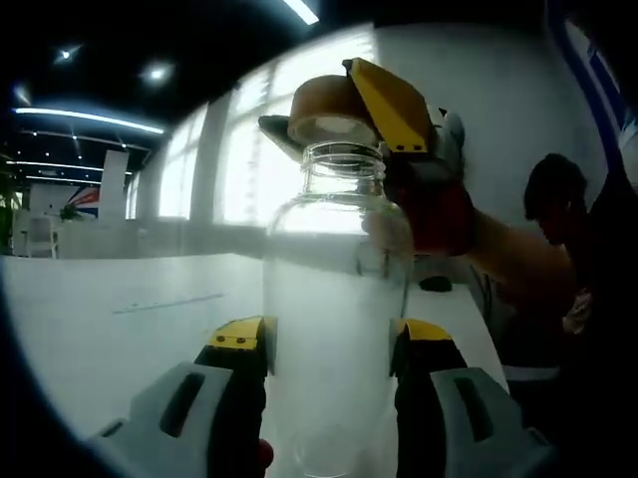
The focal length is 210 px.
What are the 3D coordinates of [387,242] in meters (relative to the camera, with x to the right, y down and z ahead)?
(0.023, 0.003, 0.077)

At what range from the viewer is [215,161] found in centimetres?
208.3

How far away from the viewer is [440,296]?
1.683 ft

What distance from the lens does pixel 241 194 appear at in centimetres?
181.8

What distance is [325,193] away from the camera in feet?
0.28

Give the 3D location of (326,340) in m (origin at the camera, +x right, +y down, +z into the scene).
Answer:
(0.000, 0.041, 0.074)

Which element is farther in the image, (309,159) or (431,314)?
(431,314)

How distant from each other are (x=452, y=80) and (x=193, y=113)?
144.67 inches

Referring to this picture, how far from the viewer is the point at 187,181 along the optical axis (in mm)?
2387

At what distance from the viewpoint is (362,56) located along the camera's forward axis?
132.1 cm

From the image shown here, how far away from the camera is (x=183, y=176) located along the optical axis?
2.48 meters

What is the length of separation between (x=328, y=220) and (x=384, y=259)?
2.5 cm

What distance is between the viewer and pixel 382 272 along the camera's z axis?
0.08m

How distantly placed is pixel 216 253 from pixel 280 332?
216.1 cm

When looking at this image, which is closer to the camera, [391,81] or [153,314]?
[391,81]

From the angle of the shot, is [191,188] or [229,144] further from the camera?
[191,188]

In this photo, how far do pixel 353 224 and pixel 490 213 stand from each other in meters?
1.24
